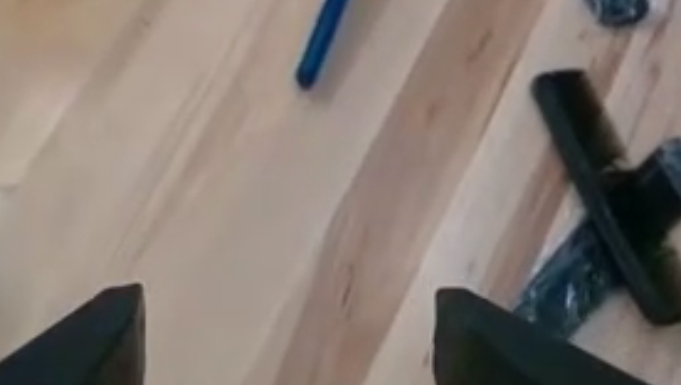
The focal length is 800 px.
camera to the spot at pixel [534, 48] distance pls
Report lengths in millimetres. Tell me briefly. 408 mm.
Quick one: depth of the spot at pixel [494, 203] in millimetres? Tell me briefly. About 376 mm from the camera.
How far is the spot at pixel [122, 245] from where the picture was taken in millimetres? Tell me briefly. It's about 346 mm away.
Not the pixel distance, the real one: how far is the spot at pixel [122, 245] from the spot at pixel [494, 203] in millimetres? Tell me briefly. They're about 169 mm apart.
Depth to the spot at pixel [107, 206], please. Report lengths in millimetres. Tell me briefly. 351 mm from the camera.
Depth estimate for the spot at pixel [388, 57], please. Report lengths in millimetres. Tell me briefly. 397 mm.
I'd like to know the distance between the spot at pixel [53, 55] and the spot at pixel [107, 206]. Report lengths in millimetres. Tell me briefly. The distance is about 85 mm.
